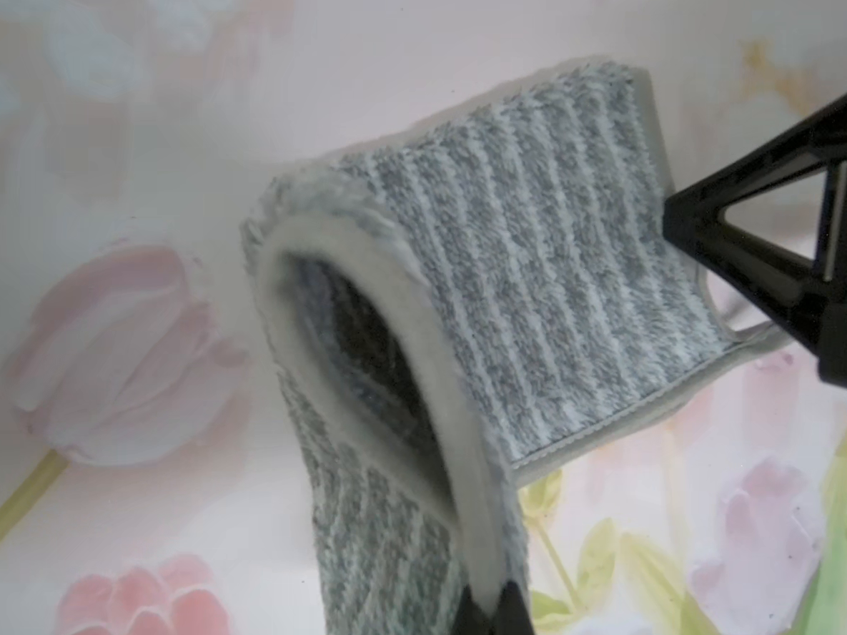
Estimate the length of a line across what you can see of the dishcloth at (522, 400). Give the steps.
Actual span ~ 16.6 cm
Opposite edges: (309, 477), (726, 328)
Span in pixels = sqrt((726 - 309)**2 + (477 - 328)**2) = 443 px
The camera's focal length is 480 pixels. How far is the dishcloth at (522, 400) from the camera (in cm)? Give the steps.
Depth = focal length * actual span / span in pixels = 480 * 16.6 / 443 = 18.0 cm
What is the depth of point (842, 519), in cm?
21.5
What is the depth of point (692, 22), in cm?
18.7
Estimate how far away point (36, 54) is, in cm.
15.2
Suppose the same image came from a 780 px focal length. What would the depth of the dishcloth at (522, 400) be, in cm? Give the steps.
Depth = focal length * actual span / span in pixels = 780 * 16.6 / 443 = 29.2 cm
